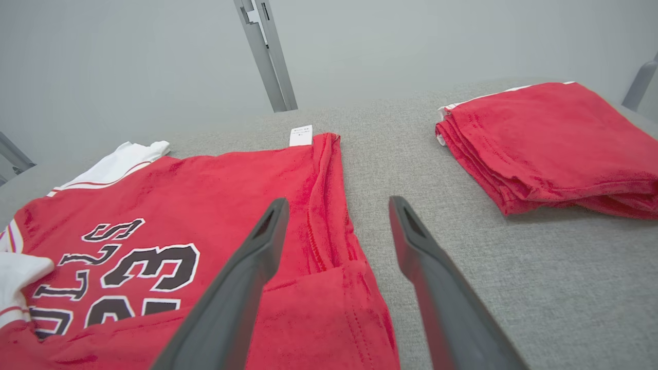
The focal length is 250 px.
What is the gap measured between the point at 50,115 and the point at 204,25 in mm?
648

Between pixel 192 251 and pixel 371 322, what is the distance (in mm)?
159

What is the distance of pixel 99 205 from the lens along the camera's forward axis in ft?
0.931

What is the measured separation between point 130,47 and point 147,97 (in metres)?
0.137

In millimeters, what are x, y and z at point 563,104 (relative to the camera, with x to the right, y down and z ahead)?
(222, -74, 231)

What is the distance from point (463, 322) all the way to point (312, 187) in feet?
0.610

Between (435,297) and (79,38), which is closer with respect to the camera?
(435,297)

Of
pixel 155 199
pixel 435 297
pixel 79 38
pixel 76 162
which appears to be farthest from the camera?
pixel 79 38

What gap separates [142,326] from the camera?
0.548ft

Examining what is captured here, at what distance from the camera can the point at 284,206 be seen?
0.101m

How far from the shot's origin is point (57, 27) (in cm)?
61.4

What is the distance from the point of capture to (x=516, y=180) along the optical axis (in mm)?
177

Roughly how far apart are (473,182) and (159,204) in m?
0.307

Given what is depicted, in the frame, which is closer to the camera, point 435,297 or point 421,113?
point 435,297

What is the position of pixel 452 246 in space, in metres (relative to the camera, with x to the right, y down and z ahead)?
(0.088, 0.046, 0.180)

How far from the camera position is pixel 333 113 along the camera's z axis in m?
0.381

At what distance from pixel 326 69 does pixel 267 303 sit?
2.051 ft

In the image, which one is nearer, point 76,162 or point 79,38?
point 76,162

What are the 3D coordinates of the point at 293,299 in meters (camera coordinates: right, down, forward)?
(-0.021, 0.072, 0.154)

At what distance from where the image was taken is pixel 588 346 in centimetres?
12.5

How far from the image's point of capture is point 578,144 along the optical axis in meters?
0.185

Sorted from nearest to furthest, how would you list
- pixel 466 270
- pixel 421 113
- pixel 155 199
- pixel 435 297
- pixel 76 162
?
pixel 435 297 < pixel 466 270 < pixel 155 199 < pixel 421 113 < pixel 76 162

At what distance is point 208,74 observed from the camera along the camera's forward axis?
689mm
